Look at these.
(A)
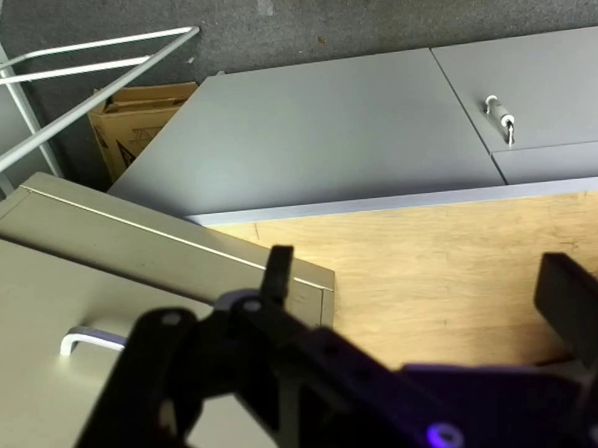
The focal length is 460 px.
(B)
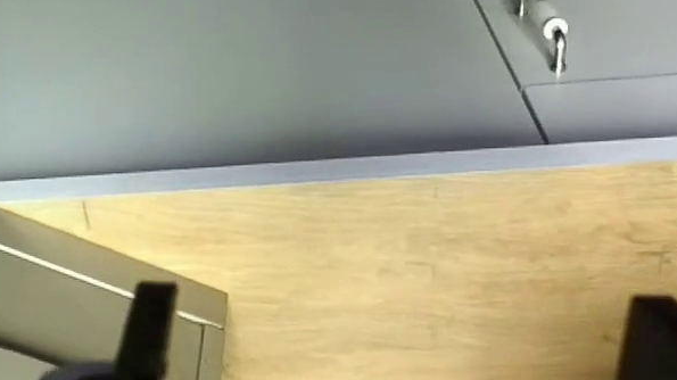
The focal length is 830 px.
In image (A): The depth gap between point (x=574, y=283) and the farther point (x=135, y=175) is 66 cm.
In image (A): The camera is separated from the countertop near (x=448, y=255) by 59 cm.
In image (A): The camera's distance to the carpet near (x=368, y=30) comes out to 136 cm.
